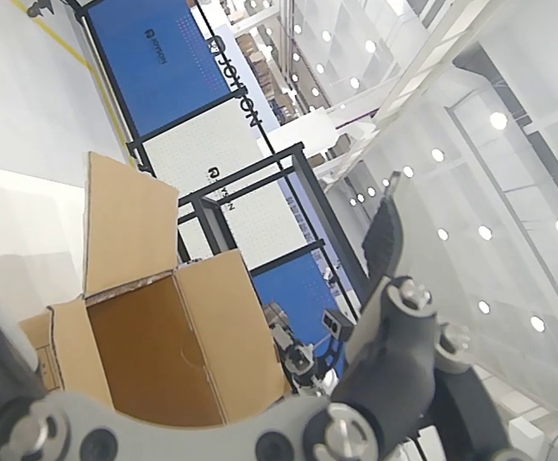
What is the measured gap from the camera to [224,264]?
2.139 ft

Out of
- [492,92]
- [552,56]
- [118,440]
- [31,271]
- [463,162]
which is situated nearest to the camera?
[118,440]

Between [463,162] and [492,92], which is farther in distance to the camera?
[463,162]

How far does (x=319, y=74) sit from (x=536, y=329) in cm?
529.3

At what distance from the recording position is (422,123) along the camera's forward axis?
24.380ft

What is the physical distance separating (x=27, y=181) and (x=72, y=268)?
0.155 metres

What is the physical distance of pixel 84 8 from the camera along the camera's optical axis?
142.33 inches

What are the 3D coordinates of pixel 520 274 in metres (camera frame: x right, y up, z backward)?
(3.662, -0.640, -7.281)

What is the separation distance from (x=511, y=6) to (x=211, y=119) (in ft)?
12.715

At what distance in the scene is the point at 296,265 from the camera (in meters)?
3.372

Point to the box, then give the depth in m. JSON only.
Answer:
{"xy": [169, 336], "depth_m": 0.602}

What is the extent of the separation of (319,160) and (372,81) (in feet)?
5.041

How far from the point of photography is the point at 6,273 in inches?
17.74

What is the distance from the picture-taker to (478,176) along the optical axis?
22.402ft

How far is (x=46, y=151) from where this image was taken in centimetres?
195.4

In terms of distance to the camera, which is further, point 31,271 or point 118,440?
point 31,271

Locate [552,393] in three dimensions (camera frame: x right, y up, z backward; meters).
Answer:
(4.222, -2.497, -7.635)

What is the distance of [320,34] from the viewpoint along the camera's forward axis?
6689mm
